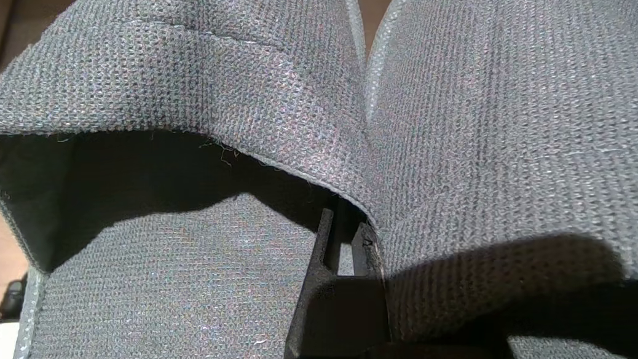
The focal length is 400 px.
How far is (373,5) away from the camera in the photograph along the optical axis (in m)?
0.837

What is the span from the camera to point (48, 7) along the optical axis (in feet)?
2.981

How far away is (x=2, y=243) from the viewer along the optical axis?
0.730m

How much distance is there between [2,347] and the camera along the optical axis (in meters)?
0.424
